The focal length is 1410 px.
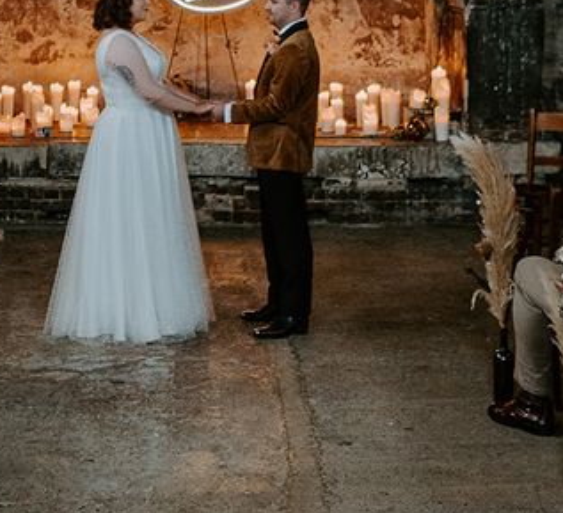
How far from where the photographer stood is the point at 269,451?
4898mm

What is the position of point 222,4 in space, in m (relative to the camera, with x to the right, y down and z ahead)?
(-0.44, -1.92, 10.60)

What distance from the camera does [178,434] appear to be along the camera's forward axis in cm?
507

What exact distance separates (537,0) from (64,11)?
12.6 ft

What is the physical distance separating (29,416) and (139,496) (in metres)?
0.96

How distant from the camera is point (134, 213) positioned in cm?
634

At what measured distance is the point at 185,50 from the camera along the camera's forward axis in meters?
11.6

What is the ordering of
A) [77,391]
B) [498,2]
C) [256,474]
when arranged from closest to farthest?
[256,474]
[77,391]
[498,2]

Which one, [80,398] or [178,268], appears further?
[178,268]

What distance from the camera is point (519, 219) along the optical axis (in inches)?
213

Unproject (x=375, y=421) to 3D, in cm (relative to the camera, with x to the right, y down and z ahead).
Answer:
(34, 60, 528)

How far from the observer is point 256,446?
495 centimetres

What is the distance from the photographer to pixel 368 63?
11507 mm

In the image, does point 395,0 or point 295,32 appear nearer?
point 295,32

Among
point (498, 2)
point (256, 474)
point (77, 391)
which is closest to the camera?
point (256, 474)

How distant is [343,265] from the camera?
8.38 m

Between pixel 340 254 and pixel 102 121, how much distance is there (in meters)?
2.69

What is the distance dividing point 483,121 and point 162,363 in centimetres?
490

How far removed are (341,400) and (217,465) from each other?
938mm

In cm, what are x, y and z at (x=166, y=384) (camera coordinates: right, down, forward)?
(-47, 51, 571)

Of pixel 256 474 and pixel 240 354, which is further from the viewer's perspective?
pixel 240 354

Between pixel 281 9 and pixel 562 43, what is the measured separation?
4862mm

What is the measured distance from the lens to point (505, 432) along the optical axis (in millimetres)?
5179
